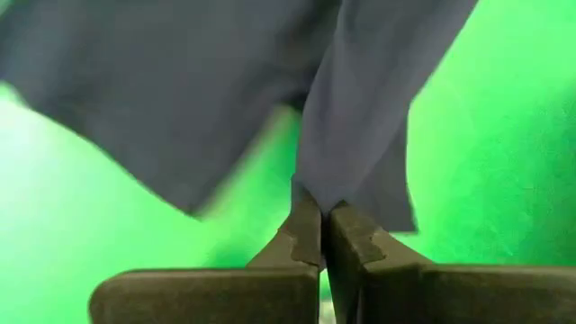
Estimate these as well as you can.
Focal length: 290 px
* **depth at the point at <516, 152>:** 235 millimetres
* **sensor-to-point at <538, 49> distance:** 236 millimetres
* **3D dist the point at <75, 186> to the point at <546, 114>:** 371 millimetres
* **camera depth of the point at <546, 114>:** 237 millimetres
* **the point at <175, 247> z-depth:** 213 millimetres
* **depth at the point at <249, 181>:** 217 millimetres
